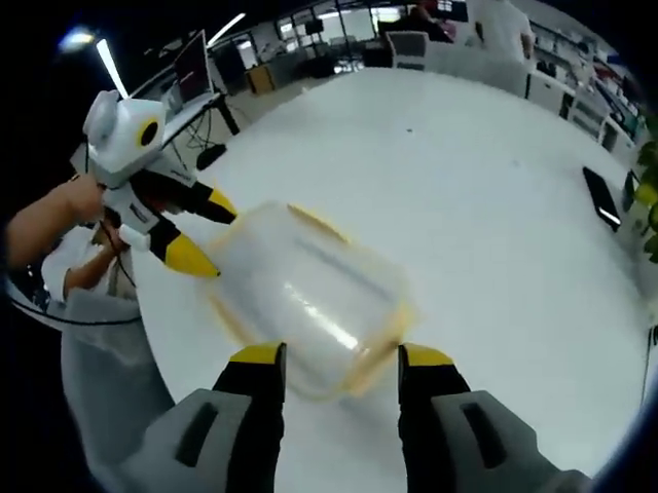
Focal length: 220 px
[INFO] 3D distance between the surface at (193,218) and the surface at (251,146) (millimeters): 228
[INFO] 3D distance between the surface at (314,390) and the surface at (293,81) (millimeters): 5168
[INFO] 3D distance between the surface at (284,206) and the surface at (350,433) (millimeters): 288
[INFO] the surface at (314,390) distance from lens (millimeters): 167
